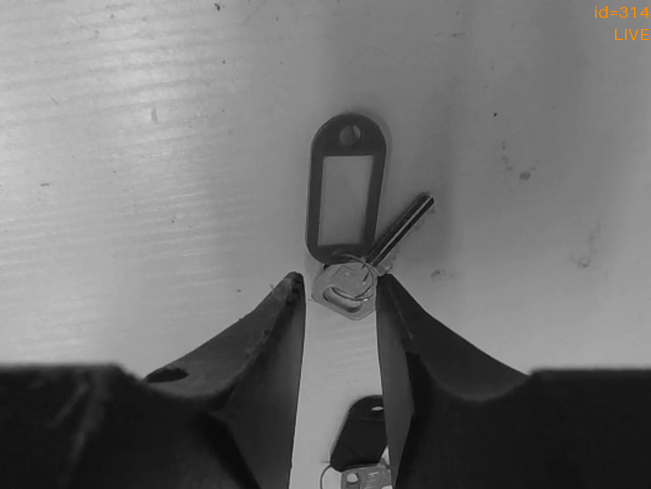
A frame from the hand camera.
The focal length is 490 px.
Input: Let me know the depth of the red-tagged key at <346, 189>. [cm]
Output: 14.5
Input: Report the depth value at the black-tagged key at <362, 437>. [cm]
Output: 20.4
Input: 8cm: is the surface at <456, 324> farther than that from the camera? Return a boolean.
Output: True
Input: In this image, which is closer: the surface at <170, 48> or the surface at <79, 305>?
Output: surface at <170, 48>
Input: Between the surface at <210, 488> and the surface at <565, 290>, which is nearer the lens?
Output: surface at <210, 488>
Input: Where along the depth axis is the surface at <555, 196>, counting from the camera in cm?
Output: 14.7
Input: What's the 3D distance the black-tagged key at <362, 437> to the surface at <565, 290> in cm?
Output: 10.1
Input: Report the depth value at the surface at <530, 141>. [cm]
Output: 13.8
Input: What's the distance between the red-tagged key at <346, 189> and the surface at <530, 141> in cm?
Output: 5.5
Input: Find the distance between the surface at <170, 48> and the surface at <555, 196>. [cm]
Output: 11.9
